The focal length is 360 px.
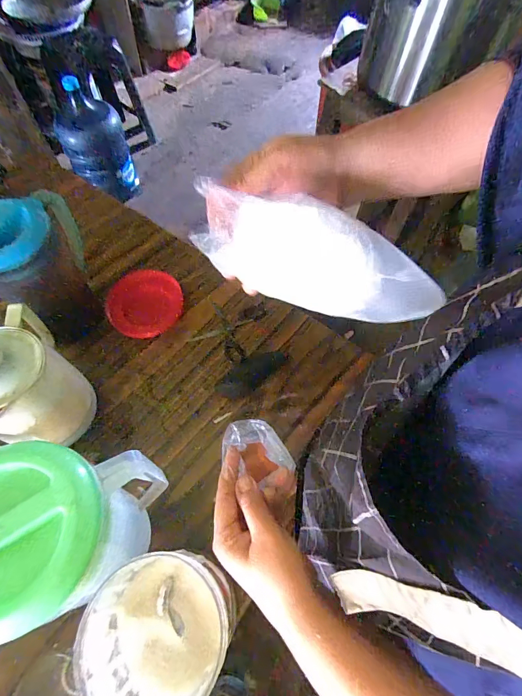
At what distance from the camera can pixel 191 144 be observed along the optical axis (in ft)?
7.157

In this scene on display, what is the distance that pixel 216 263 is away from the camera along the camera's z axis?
0.262m

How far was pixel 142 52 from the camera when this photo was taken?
210.1cm

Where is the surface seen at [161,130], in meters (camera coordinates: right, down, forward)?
(-0.566, -1.234, 2.023)

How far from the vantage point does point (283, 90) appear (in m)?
2.170

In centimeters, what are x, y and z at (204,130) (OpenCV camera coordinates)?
(-35.3, -136.5, 223.7)

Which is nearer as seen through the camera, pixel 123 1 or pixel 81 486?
pixel 81 486

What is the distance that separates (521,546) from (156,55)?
279.3cm

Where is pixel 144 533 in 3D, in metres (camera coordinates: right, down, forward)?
(-0.163, 0.260, 0.500)

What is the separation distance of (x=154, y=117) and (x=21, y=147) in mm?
856

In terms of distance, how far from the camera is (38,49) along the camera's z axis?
1647 mm

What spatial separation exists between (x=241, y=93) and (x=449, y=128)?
2.520 m

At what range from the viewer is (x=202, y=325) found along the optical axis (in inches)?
26.97

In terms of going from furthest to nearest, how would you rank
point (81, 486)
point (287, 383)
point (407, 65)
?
point (407, 65) → point (287, 383) → point (81, 486)

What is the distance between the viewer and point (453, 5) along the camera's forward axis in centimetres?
82.6

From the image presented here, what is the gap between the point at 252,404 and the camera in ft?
2.041

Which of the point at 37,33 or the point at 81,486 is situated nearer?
the point at 81,486

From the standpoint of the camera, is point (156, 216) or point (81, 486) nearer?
point (81, 486)

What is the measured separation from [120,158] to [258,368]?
5.197 feet

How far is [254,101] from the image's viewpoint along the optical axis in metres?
2.308

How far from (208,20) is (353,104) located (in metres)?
1.542

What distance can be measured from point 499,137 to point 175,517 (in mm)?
593

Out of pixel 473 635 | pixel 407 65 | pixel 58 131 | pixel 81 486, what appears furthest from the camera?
pixel 58 131
